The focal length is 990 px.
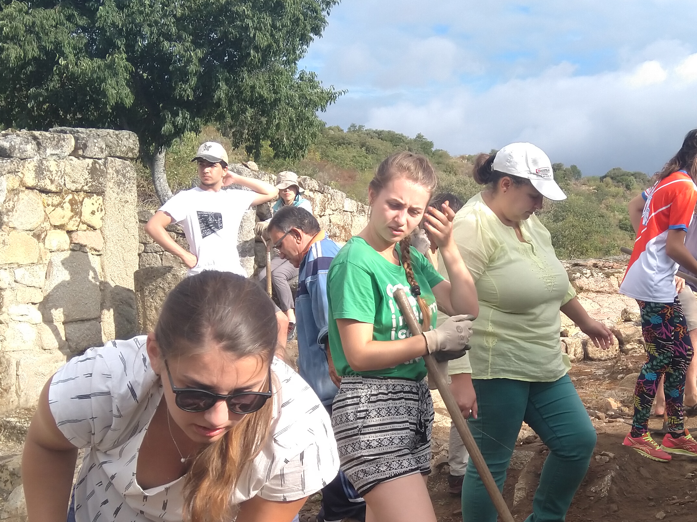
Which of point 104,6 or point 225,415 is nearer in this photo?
point 225,415

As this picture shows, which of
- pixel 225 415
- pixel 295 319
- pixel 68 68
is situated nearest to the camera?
pixel 225 415

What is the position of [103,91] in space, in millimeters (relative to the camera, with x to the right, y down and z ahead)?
(-4096, -2828, 18121)

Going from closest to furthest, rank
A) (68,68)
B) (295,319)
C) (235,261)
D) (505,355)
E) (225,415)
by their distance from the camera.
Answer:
(225,415), (505,355), (295,319), (235,261), (68,68)

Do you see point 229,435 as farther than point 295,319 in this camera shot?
No

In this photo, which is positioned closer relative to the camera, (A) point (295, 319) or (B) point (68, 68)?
(A) point (295, 319)

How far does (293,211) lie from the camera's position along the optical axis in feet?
17.6

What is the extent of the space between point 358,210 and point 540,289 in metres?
10.3

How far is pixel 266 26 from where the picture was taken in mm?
19053

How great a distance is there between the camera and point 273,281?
6.42 metres

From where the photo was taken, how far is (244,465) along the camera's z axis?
6.72ft

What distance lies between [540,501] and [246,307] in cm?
256

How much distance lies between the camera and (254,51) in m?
19.0

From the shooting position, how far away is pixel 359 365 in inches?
119

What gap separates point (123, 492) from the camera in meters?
2.17

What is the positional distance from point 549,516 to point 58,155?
514cm

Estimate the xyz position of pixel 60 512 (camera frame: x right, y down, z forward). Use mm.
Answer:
(-631, 560, 2247)

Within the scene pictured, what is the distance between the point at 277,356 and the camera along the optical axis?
2.38 metres

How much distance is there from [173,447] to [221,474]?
0.63 ft

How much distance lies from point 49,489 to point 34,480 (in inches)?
1.5

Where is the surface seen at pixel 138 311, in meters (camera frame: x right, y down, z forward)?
(-1.70, 0.44, 8.45)

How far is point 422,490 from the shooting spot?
9.98ft

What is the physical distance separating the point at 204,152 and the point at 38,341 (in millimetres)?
1915
